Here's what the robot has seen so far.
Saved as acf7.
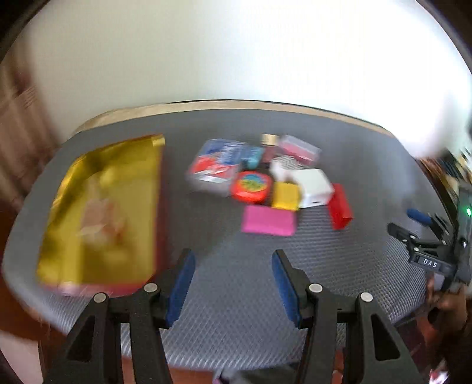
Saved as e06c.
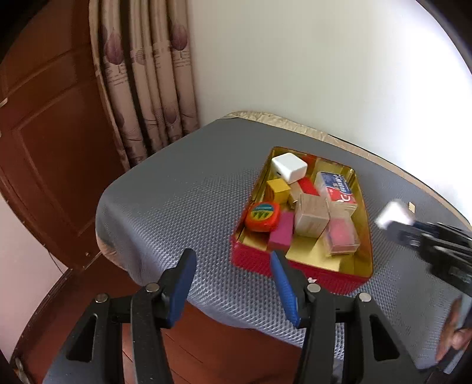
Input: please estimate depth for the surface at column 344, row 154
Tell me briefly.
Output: Around 44.1 centimetres.
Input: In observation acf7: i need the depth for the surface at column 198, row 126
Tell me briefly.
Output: I'd estimate 40.1 centimetres.
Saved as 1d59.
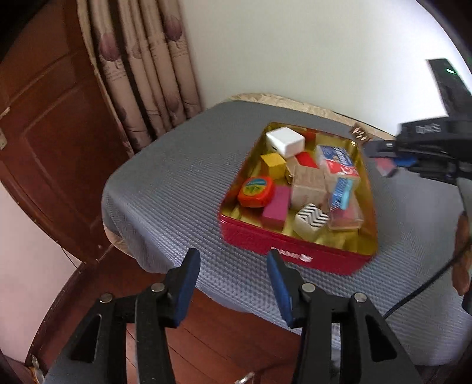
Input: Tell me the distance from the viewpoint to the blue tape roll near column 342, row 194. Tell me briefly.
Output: Its depth is about 18.6 centimetres.
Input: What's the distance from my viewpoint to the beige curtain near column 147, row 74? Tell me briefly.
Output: It's roughly 53.3 centimetres from the lens.
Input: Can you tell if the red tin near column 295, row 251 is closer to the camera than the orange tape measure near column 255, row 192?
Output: yes
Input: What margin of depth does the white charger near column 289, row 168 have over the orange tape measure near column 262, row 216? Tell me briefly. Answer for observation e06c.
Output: 4.6 centimetres farther.
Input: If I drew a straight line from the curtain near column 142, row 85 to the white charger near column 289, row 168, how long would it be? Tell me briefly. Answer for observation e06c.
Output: roughly 63.9 centimetres
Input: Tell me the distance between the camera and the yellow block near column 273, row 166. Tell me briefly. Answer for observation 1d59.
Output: Looks like 25.9 centimetres.
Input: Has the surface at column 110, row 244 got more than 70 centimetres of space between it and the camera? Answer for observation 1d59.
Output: yes
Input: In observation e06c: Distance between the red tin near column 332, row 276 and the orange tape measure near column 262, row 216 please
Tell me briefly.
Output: My estimate is 12.3 centimetres.
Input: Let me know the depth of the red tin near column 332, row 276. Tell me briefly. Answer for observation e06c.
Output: 16.8 centimetres, roughly.
